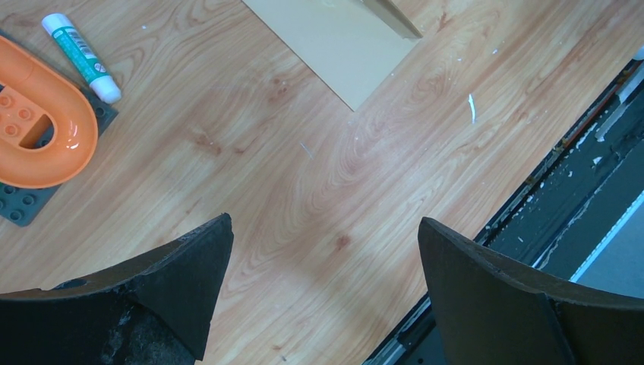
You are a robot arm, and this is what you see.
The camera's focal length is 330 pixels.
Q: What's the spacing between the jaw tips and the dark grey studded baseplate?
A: My estimate: 28.8 centimetres.
